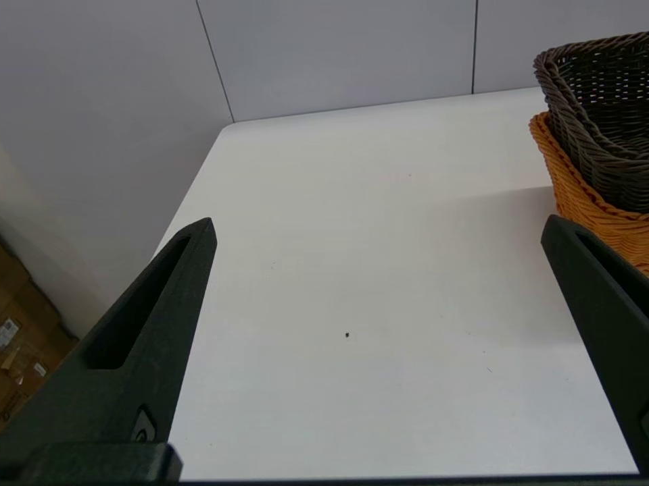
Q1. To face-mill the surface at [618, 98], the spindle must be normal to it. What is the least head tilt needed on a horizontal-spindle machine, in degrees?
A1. 14

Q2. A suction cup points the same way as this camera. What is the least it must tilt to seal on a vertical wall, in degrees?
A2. 39

